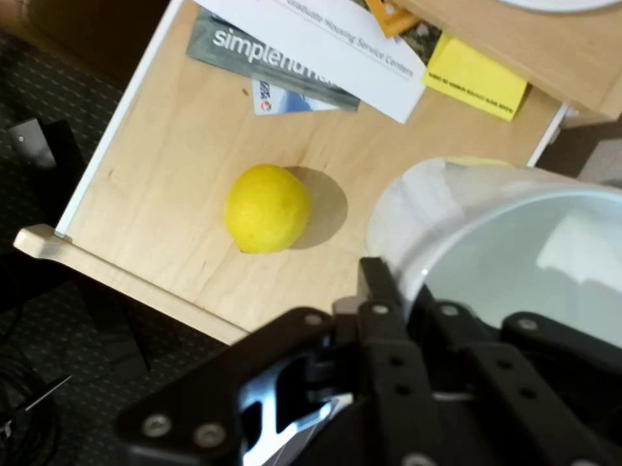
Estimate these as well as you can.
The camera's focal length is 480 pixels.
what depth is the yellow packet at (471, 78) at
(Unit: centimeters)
41.3 cm
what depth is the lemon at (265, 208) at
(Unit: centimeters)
36.6 cm
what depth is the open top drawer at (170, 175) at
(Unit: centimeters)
41.5 cm
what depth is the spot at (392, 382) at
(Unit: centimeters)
9.1 cm
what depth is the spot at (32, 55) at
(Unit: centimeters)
105.9 cm
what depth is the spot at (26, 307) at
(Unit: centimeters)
110.2 cm
